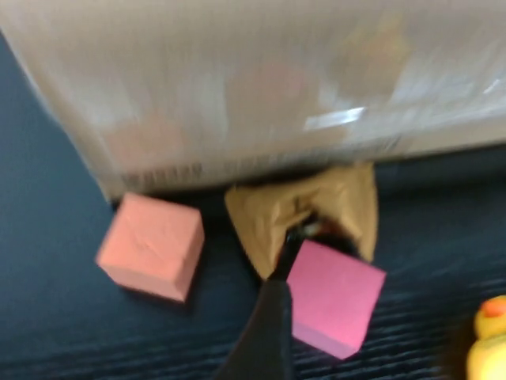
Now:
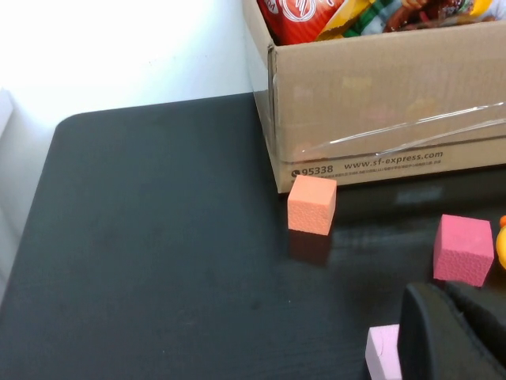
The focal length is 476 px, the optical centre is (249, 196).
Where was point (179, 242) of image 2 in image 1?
out of view
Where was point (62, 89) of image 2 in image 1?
out of view
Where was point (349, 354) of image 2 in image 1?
out of view
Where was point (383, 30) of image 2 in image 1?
out of view
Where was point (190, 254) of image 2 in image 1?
out of view
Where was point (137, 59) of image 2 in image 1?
out of view
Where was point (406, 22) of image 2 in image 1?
out of view
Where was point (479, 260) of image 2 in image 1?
out of view
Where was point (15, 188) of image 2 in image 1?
out of view
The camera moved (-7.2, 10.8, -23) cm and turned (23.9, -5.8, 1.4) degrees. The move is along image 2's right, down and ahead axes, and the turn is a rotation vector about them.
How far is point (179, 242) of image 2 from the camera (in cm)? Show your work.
Match in image 1: out of view, so can't triangulate
Depth by eye ≈ 45.5 cm
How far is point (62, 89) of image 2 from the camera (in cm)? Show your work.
Match in image 1: out of view, so can't triangulate
Depth by eye ≈ 63.8 cm
